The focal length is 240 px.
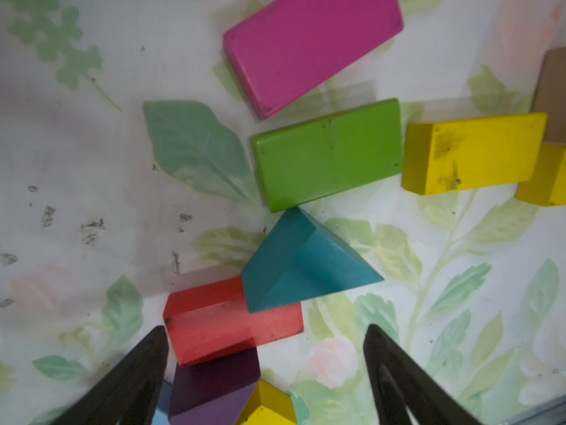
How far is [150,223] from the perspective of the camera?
0.328 feet

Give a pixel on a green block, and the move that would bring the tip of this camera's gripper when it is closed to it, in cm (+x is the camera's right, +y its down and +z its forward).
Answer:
(328, 154), offset (2.4, -7.0, 0.0)

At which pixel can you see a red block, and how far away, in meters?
[208, 327], 0.103 meters

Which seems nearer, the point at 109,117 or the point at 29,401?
the point at 109,117

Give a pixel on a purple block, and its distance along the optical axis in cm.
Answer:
(212, 386), 10.2 cm

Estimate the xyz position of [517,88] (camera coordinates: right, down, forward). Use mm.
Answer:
(116, -58, 124)

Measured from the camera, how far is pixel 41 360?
0.347 ft

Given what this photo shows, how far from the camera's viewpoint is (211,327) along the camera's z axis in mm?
103

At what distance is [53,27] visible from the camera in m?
0.074

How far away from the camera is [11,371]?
104 millimetres

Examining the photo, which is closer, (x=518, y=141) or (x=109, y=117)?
(x=109, y=117)

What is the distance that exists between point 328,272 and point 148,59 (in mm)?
100

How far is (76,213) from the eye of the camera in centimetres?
9.2

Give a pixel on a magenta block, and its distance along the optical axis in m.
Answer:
(311, 51), 0.085 m

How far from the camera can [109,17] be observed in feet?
0.251

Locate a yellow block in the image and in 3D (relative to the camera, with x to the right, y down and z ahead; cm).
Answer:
(473, 154), at (8.4, -2.4, 11.1)

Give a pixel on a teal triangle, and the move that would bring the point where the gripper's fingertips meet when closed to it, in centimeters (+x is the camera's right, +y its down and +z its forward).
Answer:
(304, 261), offset (1.4, -3.1, -0.7)

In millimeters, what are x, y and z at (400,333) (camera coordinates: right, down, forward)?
(72, 70, 156)

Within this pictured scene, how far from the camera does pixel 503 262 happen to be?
6.24 inches

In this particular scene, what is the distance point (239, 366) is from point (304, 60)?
0.120m

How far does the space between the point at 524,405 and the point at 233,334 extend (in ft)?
0.881

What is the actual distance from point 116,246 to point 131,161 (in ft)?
0.117
